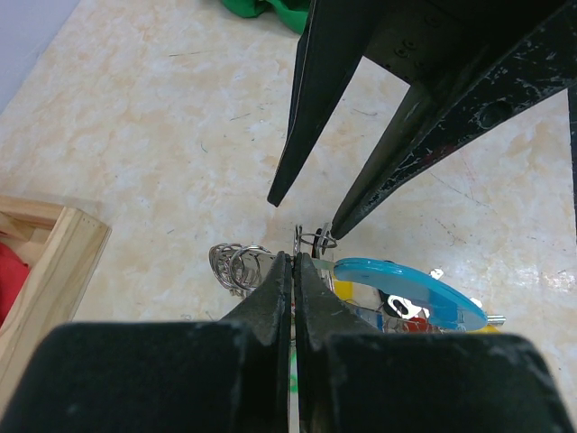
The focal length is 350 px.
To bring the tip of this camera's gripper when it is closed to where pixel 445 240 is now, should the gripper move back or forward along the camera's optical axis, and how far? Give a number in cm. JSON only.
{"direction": "forward", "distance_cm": 15.3}

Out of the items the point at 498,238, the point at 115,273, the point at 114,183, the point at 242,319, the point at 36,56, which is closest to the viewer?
the point at 242,319

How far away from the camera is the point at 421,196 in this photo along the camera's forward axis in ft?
1.06

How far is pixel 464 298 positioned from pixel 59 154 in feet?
1.58

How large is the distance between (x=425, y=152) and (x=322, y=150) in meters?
0.25

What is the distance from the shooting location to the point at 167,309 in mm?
325

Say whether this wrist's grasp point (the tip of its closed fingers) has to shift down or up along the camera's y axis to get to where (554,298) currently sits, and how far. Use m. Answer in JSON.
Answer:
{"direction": "down", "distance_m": 0.043}

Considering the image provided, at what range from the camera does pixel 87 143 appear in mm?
439

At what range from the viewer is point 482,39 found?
0.363 ft

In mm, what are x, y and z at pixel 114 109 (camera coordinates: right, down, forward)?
(-234, -140, 457)

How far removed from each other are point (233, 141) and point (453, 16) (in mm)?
309

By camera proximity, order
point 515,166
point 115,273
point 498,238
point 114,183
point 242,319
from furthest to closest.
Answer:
point 114,183 > point 115,273 > point 515,166 > point 498,238 > point 242,319

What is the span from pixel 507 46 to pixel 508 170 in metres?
0.27

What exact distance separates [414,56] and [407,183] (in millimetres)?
206

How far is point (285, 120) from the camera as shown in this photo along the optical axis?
39.2 centimetres

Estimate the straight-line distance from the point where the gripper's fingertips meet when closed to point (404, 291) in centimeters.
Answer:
5.0

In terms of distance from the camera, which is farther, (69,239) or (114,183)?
(114,183)

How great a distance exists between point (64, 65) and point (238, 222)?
40.7 cm

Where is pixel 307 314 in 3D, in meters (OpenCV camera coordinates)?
(0.004, 0.023, 0.085)

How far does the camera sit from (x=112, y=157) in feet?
1.38

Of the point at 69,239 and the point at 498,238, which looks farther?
the point at 69,239

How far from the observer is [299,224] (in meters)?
0.34

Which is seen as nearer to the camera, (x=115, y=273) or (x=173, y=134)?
(x=115, y=273)

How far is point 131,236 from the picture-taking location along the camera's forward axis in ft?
1.21

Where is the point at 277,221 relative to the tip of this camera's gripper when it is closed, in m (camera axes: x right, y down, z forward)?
(-0.016, -0.015, 0.192)

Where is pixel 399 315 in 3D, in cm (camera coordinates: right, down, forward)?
(8.4, 7.7, 27.6)

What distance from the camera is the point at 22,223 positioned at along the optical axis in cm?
37.3
